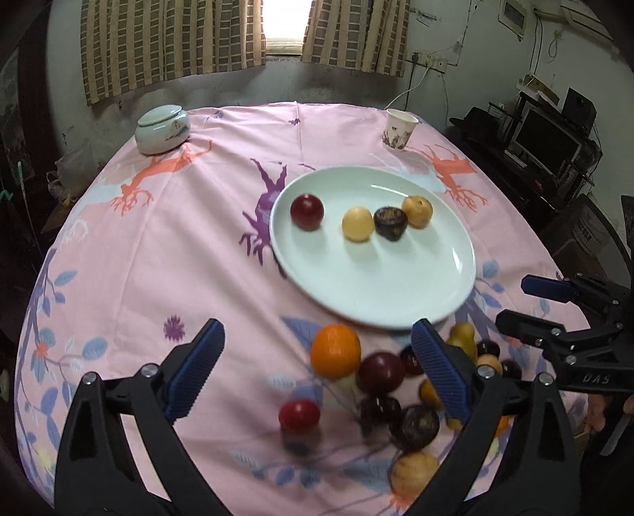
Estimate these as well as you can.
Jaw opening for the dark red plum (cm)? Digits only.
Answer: 3.9
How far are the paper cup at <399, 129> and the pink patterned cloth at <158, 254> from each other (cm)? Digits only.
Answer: 48.0
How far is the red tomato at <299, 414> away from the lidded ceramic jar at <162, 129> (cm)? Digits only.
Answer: 53.7
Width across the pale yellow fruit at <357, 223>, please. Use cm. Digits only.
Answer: 3.8
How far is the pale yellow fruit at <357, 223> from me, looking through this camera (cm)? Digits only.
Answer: 27.3
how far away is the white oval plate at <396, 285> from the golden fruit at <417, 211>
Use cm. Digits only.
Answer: 11.1
